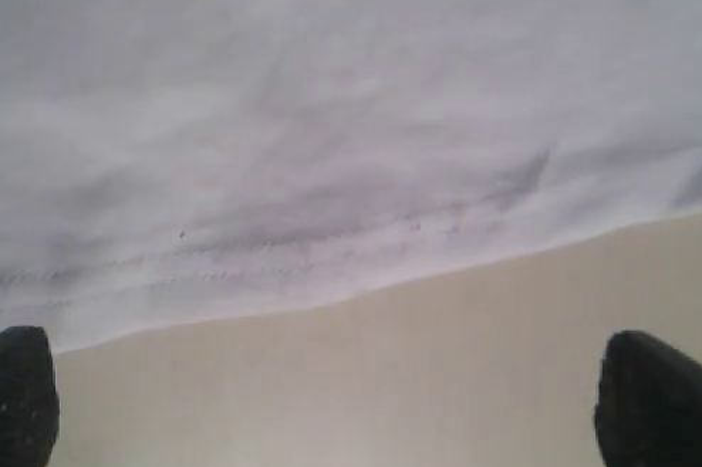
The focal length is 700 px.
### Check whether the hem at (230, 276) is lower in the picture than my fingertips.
No

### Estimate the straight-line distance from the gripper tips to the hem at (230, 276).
Around 7.7 centimeters

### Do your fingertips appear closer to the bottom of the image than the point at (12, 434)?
No

